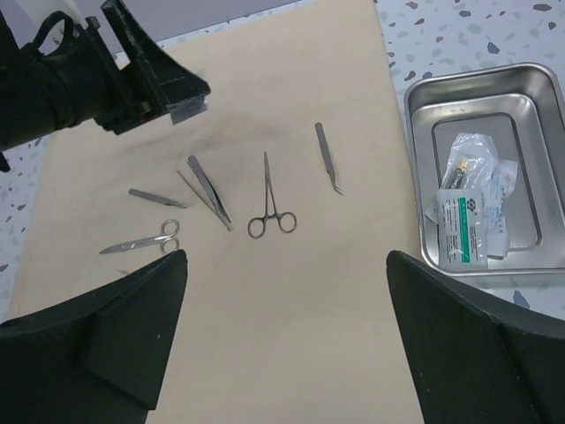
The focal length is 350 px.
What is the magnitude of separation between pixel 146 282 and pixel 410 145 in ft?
1.166

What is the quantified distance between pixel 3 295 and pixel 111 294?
24.09 inches

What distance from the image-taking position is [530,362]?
0.202 feet

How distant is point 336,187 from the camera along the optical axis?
1.457 feet

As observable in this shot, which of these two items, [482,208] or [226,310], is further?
[226,310]

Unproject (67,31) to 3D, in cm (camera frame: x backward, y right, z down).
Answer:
(-29.8, -19.3, -16.1)

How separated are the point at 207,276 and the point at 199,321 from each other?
56 mm

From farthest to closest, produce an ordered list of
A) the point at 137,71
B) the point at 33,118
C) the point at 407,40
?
the point at 407,40 → the point at 137,71 → the point at 33,118

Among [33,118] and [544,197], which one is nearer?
[33,118]

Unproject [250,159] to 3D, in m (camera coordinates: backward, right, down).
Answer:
(-0.496, -0.056, -0.083)

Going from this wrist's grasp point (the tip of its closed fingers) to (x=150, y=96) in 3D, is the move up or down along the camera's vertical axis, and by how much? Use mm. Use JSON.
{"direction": "up", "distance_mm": 128}

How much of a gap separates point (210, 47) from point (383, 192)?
40.4 centimetres

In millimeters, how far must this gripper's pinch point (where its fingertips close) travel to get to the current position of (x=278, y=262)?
286

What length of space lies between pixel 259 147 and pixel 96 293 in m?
0.421

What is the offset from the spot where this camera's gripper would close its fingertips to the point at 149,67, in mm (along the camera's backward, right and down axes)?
(-158, -124, -152)

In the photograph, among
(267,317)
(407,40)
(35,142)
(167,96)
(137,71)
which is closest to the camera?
(137,71)

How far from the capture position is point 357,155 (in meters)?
0.452

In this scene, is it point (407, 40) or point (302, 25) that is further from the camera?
point (302, 25)

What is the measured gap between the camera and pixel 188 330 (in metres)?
0.435

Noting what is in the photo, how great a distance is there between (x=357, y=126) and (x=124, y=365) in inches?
16.89

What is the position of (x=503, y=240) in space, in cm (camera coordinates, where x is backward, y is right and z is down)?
(-36.2, 22.5, 2.4)

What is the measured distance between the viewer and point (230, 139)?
0.517 m

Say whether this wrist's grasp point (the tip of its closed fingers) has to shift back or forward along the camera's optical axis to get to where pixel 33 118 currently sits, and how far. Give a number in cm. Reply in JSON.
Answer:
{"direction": "forward", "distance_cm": 12.0}

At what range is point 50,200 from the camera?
58.3 centimetres

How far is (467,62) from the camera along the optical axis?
1.496ft

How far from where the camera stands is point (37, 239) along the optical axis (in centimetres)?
56.1

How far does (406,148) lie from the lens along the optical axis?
43.7 centimetres
